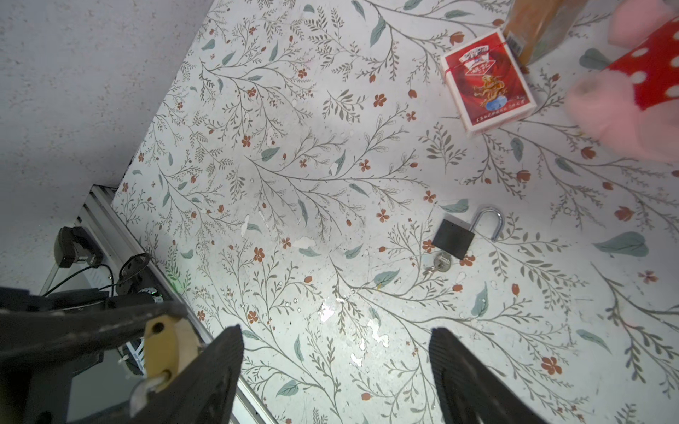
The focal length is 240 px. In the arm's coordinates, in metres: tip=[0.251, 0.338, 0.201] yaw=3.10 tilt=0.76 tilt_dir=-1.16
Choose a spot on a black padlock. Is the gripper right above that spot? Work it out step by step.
Black padlock: pixel (453, 239)
Where the gripper would land: (398, 288)
Gap right in the image ≈ 0.058 m
Gap up in the image ≈ 0.047 m
Image right, in the arm's axes = (cos(yaw), sin(yaw)) = (cos(3.10), sin(3.10)) = (-0.999, 0.042)
Image up, in the arm's axes = (-sin(yaw), cos(yaw)) = (-0.042, -0.999)
Move = gap right × image right + gap up × image up = 0.058 × (-0.999, 0.042) + 0.047 × (-0.042, -0.999) = (-0.060, -0.045) m
Target = tip + move = (0.251, 0.338) + (-0.060, -0.045) = (0.191, 0.293) m
Distance to move = √((-0.060)² + (-0.045)²) = 0.075 m
Lined up (within 0.02 m)? 0.075 ≥ 0.02, so no
